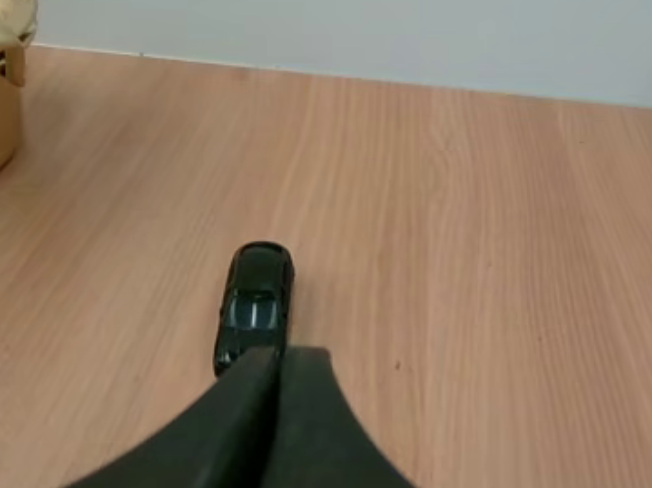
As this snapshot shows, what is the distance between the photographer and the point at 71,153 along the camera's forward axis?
0.40 metres

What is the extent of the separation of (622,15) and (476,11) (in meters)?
0.09

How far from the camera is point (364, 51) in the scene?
0.47m

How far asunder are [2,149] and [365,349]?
0.22 meters

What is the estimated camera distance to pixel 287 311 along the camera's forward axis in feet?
0.96

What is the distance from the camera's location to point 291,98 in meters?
0.45

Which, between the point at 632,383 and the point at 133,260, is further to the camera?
the point at 133,260

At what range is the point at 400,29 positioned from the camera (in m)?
0.46

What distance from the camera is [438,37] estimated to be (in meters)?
0.46

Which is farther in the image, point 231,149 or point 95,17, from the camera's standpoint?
point 95,17

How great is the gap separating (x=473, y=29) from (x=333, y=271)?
215mm

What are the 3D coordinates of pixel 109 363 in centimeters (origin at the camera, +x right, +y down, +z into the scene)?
(-8.4, 4.6, 28.3)

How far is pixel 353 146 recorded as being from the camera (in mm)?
414

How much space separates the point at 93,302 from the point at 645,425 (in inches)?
9.04

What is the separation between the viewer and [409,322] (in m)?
0.31

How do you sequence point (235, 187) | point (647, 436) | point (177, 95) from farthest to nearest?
point (177, 95) → point (235, 187) → point (647, 436)

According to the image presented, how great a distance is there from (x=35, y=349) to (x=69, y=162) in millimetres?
135

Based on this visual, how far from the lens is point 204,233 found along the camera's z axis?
0.35 meters

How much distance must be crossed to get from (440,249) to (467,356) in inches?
2.68

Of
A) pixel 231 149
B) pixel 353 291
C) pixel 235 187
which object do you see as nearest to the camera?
pixel 353 291

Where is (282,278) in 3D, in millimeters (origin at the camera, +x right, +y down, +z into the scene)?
(-18, 14, 298)

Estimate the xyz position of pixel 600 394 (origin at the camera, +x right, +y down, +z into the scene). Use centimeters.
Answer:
(10.9, 6.0, 27.9)

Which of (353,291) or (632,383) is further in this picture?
(353,291)
